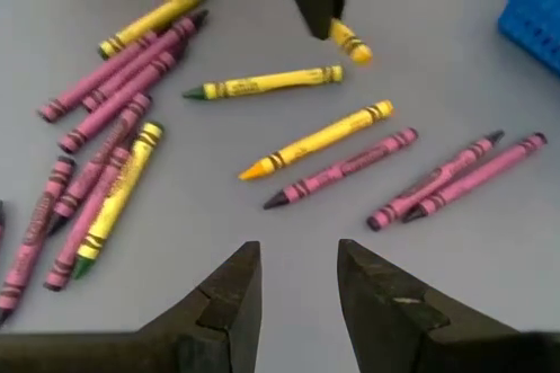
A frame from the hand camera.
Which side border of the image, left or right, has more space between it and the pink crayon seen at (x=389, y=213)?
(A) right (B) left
(B)
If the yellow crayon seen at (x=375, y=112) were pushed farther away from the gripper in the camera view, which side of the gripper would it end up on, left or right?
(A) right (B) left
(A)
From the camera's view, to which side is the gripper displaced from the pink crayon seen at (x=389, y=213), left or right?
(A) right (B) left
(B)
